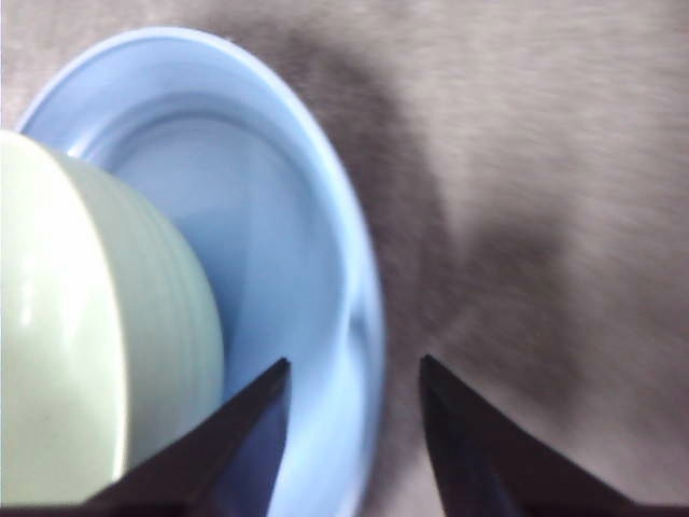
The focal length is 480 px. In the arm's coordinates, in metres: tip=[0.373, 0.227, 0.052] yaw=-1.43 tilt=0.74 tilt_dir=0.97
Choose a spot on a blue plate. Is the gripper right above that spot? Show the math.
Blue plate: at (178, 112)
Where the gripper would land: (382, 368)
Gap right in the image ≈ -0.082 m
Gap up in the image ≈ 0.088 m
Image right, in the arm's axes = (cos(yaw), sin(yaw)) = (cos(-1.43), sin(-1.43)) = (0.140, -0.990)
Image up, in the arm's axes = (-sin(yaw), cos(yaw)) = (0.990, 0.140)
Move = gap right · image right + gap up · image up = -0.082 · (0.140, -0.990) + 0.088 · (0.990, 0.140) = (0.076, 0.093) m
Target = tip + move = (0.373, 0.227) + (0.076, 0.093) = (0.449, 0.320) m
Distance to move = √(0.076² + 0.093²) = 0.120 m
Lined up (within 0.02 m)? 0.120 ≥ 0.02, so no
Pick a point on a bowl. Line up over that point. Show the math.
Bowl: at (103, 387)
Where the gripper would land: (382, 368)
Gap right in the image ≈ -0.104 m
Gap up in the image ≈ -0.013 m
Image right, in the arm's axes = (cos(yaw), sin(yaw)) = (cos(-1.43), sin(-1.43)) = (0.140, -0.990)
Image up, in the arm's axes = (-sin(yaw), cos(yaw)) = (0.990, 0.140)
Move = gap right · image right + gap up · image up = -0.104 · (0.140, -0.990) + (-0.013) · (0.990, 0.140) = (-0.027, 0.101) m
Target = tip + move = (0.373, 0.227) + (-0.027, 0.101) = (0.346, 0.328) m
Distance to move = √((-0.027)² + 0.101²) = 0.105 m
Lined up to begin with (within 0.02 m)? 0.105 ≥ 0.02, so no
